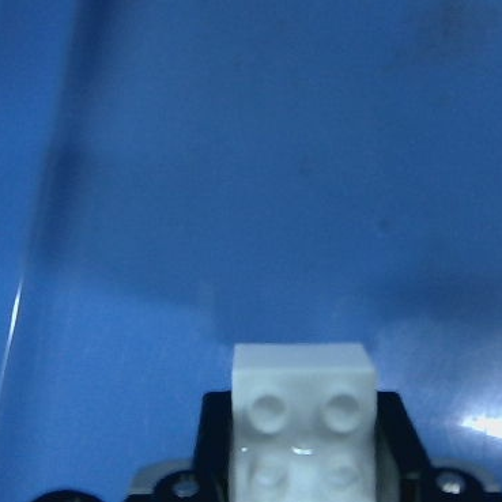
The distance separating the block from the fingertips is 2.2 centimeters.
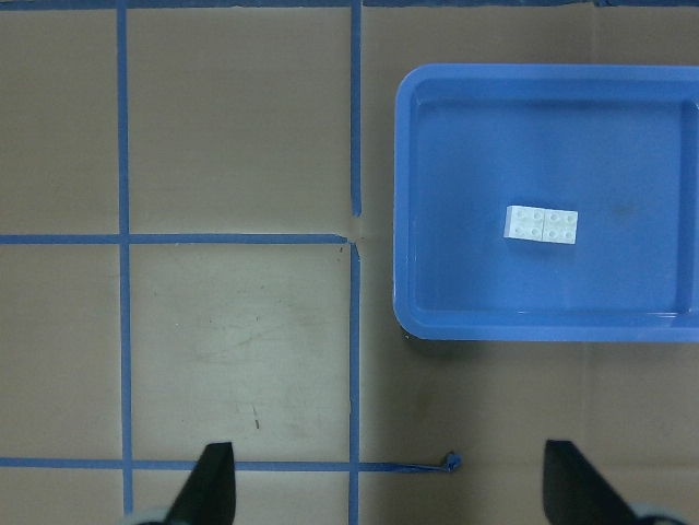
The distance separating the block at (522, 221) from the fingertips is 38.9 centimeters.
